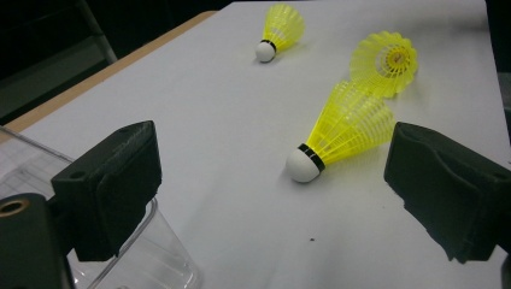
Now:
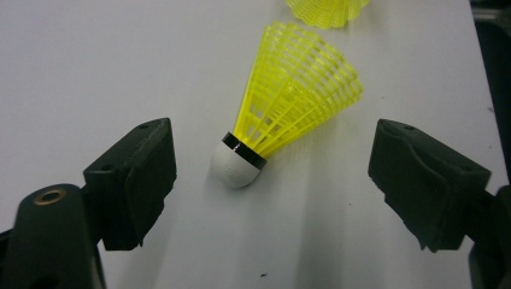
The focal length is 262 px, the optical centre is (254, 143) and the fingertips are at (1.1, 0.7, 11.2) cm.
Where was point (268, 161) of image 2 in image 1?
[325, 167]
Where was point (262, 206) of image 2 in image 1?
[316, 198]
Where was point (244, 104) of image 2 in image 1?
[315, 126]
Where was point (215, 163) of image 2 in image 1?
[290, 160]
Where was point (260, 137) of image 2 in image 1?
[324, 147]
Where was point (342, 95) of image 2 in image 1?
[382, 127]
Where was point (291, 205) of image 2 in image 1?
[338, 201]
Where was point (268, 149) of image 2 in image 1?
[327, 157]
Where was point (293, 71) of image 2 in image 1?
[350, 108]
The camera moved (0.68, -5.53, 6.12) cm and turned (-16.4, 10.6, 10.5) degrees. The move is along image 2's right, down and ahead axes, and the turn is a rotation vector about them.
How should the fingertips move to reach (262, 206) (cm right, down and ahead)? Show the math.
In image 1: (316, 198)
Lens distortion: small
With the camera's turn undone = (316, 198) rotated by (16.4, -10.6, -10.5) degrees = (268, 115)
Disparity in y = 115 - 206 = -91 px
Pixels from centre = 115 - 143 = -28 px
Depth = (focal length * move down - pixels from centre * move ahead) / disparity = (262 * (-5.53) - (-28) * 6.12) / (-91) = (-1448.86 - (-171.36)) / (-91) = -1277.5 / (-91) = 14.0 cm
Right of the camera = (x - centre x) * depth / focal length = (262 - 254) * 14.0 / 262 = 0.4 cm
Down from the camera = (y - centre y) * depth / focal length = (206 - 143) * 14.0 / 262 = 3.4 cm
Offset = (right, down, depth) - fingertips = (0.4, 3.4, 14.0) - (1.1, 0.7, 11.2) = (-0.7, 2.7, 2.8) cm
Between the fingers? no
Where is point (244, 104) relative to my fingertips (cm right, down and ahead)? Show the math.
In image 1: (315, 126)
Lens distortion: small
With the camera's turn undone = (315, 126) rotated by (16.4, -10.6, -10.5) degrees = (256, 42)
Disparity in y = 42 - 104 = -62 px
Pixels from centre = 42 - 143 = -101 px
Depth = (focal length * move down - pixels from centre * move ahead) / disparity = (262 * (-5.53) - (-101) * 6.12) / (-62) = (-1448.86 - (-618.12)) / (-62) = -830.74 / (-62) = 13.4 cm
Right of the camera = (x - centre x) * depth / focal length = (244 - 254) * 13.4 / 262 = -0.5 cm
Down from the camera = (y - centre y) * depth / focal length = (104 - 143) * 13.4 / 262 = -2.0 cm
Offset = (right, down, depth) - fingertips = (-0.5, -2.0, 13.4) - (1.1, 0.7, 11.2) = (-1.6, -2.7, 2.2) cm
Between the fingers? no
